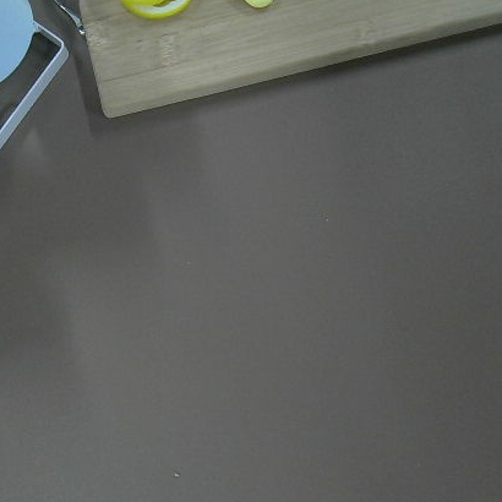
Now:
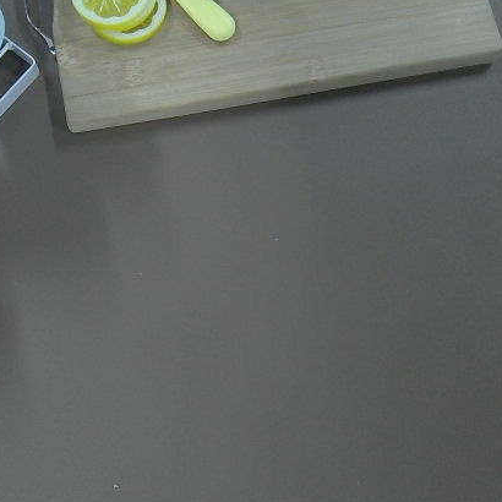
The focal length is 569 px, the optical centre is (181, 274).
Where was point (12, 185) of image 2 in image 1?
[51, 177]
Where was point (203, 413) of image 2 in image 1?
[259, 401]
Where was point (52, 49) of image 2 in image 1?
[80, 29]
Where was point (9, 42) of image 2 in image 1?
[35, 24]
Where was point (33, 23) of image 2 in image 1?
[59, 1]
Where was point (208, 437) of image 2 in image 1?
[265, 425]
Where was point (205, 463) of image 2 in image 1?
[262, 450]
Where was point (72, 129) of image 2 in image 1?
[108, 115]
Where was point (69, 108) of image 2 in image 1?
[103, 93]
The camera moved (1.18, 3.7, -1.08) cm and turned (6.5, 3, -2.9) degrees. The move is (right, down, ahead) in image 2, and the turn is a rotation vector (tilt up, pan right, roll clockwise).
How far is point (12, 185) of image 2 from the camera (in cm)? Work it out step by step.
Match in image 1: (51, 177)
Lens distortion: small
Without the rotation = (51, 177) rotated by (-6.5, -3, 2.9) degrees = (25, 234)
Parallax in y = 234 - 185 = 49 px
Pixels from centre = 234 - 274 = -40 px
Depth = (focal length × move down - pixels from centre × move ahead) / parallax = (569 × 3.7 - (-40) × (-1.08)) / 49 = (2105.3 - 43.2) / 49 = 2062.1 / 49 = 42.1 cm
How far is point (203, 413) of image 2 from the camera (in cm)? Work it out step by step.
Match in image 1: (259, 401)
Lens distortion: small
Without the rotation = (259, 401) rotated by (-6.5, -3, 2.9) degrees = (223, 473)
Parallax in y = 473 - 413 = 60 px
Pixels from centre = 473 - 274 = 199 px
Depth = (focal length × move down - pixels from centre × move ahead) / parallax = (569 × 3.7 - 199 × (-1.08)) / 60 = (2105.3 - (-214.92)) / 60 = 2320.22 / 60 = 38.7 cm
